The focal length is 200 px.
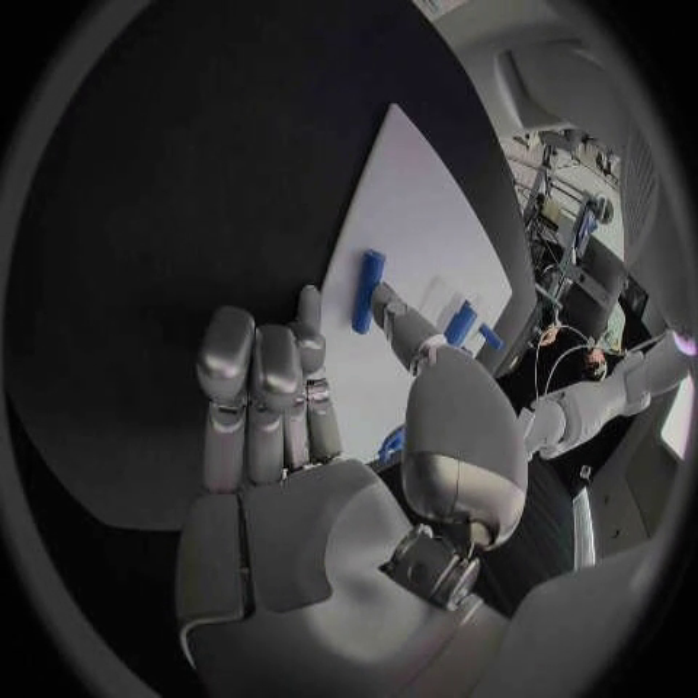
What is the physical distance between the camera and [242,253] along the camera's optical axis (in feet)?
0.342

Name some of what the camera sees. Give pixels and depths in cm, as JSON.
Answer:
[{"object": "blue bar", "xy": [371, 290], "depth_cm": 13.6}, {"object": "white board", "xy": [422, 217], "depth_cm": 13.5}]

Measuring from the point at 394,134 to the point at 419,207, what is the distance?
0.049 metres

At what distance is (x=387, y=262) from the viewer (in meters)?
0.145

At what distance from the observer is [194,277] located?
96 millimetres

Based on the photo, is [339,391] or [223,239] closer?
[223,239]

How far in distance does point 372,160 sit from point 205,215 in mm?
103

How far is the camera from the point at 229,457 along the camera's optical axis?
2.85 inches

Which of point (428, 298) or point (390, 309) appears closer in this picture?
point (390, 309)

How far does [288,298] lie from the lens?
134 millimetres

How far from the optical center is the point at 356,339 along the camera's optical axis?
17.2 centimetres

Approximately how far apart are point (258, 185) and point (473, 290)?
24.3 cm

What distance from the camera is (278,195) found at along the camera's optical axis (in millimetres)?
96

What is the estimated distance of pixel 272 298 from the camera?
128mm

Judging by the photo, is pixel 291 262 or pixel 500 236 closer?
pixel 291 262

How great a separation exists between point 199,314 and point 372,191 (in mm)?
132

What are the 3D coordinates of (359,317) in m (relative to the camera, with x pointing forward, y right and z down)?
(0.148, 0.012, -0.018)

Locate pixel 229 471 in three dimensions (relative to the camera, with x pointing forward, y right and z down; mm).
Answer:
(71, -51, 44)
